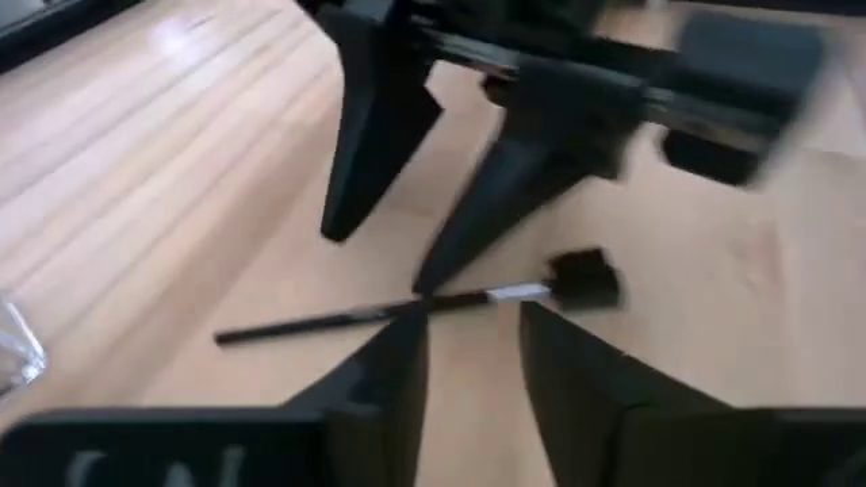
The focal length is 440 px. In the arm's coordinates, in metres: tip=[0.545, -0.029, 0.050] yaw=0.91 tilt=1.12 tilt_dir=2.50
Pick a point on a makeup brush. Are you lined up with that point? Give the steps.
Makeup brush: pixel (582, 284)
Where the gripper would land if lowered straight down: (473, 406)
Gap right in the picture ≈ 0.043 m
Gap up in the picture ≈ 0.044 m
Picture right, in the arm's axes = (cos(yaw), sin(yaw)) = (cos(0.91), sin(0.91)) = (0.614, 0.790)
Picture up, in the arm's axes = (-sin(yaw), cos(yaw)) = (-0.790, 0.614)
Move = gap right * picture right + gap up * picture up = 0.043 * (0.614, 0.790) + 0.044 * (-0.790, 0.614) = (-0.008, 0.061) m
New position = tip + move = (0.545, -0.029) + (-0.008, 0.061) = (0.537, 0.032) m
Distance to move = sqrt((-0.008)^2 + 0.061^2) = 0.062 m
Lined up (within 0.02 m)? 0.062 >= 0.02, so no
